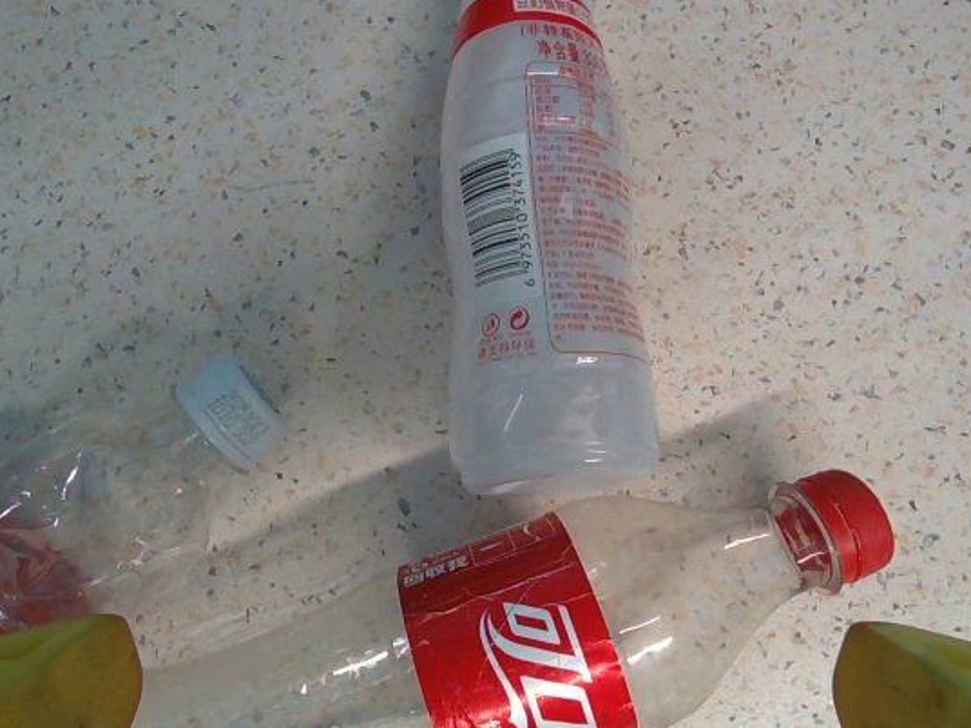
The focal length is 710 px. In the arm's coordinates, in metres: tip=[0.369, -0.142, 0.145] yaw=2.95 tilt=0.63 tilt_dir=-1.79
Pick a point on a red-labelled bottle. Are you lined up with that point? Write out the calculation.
Red-labelled bottle: at (511, 661)
Where the gripper would land, going straight down: (479, 593)
Gap right in the image ≈ 0.007 m
Gap up in the image ≈ -0.015 m
Image right, in the arm's axes = (cos(yaw), sin(yaw)) = (cos(2.95), sin(2.95)) = (-0.982, 0.190)
Image up, in the arm's axes = (-sin(yaw), cos(yaw)) = (-0.190, -0.982)
Move = gap right × image right + gap up × image up = 0.007 × (-0.982, 0.190) + (-0.015) × (-0.190, -0.982) = (-0.004, 0.016) m
Target = tip + move = (0.369, -0.142) + (-0.004, 0.016) = (0.365, -0.126) m
Length of the move = √((-0.004)² + 0.016²) = 0.016 m
Lined up (within 0.02 m)? 0.016 < 0.02, so yes
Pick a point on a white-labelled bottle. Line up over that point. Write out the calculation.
White-labelled bottle: at (538, 238)
Where the gripper would land, going straight down: (479, 593)
Gap right in the image ≈ 0.014 m
Gap up in the image ≈ 0.087 m
Image right, in the arm's axes = (cos(yaw), sin(yaw)) = (cos(2.95), sin(2.95)) = (-0.982, 0.190)
Image up, in the arm's axes = (-sin(yaw), cos(yaw)) = (-0.190, -0.982)
Move = gap right × image right + gap up × image up = 0.014 × (-0.982, 0.190) + 0.087 × (-0.190, -0.982) = (-0.030, -0.083) m
Target = tip + move = (0.369, -0.142) + (-0.030, -0.083) = (0.339, -0.225) m
Length of the move = √((-0.030)² + (-0.083)²) = 0.088 m
Lined up already (within 0.02 m)? 0.088 ≥ 0.02, so no
